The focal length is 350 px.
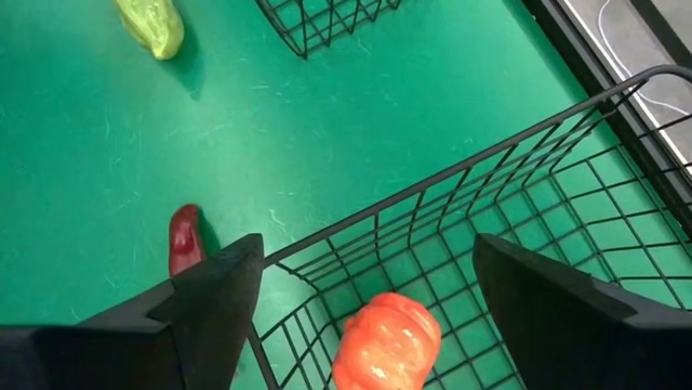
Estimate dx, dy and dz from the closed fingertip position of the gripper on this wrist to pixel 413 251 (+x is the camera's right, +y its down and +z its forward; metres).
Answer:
(0.049, 0.032, 0.194)

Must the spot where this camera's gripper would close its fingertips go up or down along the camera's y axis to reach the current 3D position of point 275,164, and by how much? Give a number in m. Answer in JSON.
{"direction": "up", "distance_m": 0.044}

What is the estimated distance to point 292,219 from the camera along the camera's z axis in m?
0.311

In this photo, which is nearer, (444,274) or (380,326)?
(380,326)

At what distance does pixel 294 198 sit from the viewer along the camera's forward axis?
1.034ft

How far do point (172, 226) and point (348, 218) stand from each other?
178 mm

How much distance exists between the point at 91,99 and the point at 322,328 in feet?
1.004

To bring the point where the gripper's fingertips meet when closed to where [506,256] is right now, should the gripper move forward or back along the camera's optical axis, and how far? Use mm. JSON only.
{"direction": "back", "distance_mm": 20}

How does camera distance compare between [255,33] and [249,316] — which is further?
[255,33]

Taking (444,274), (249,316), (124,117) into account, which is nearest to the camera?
(249,316)

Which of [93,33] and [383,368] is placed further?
[93,33]

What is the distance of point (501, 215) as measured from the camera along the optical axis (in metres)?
0.309

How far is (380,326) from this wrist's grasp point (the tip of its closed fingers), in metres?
0.133

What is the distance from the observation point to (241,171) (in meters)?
0.320

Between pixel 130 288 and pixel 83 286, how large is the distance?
0.134 ft

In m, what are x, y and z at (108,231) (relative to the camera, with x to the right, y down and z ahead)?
(-0.208, 0.034, 0.309)

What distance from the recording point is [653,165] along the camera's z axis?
1.006 feet

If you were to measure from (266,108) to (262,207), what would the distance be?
0.094 m

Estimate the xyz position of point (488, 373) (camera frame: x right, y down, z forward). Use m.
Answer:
(0.117, 0.146, 0.283)

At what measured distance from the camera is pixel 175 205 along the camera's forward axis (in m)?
0.314

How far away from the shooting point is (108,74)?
0.341 meters

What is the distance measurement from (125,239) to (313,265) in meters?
0.167

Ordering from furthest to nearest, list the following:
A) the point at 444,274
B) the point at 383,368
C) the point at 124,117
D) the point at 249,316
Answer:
the point at 124,117 > the point at 444,274 > the point at 383,368 > the point at 249,316

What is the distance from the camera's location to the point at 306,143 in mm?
325

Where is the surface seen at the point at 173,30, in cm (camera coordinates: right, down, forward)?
(-15.4, -14.6, 31.5)

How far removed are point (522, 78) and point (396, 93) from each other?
0.124 meters

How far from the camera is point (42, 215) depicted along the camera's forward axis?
1.025ft
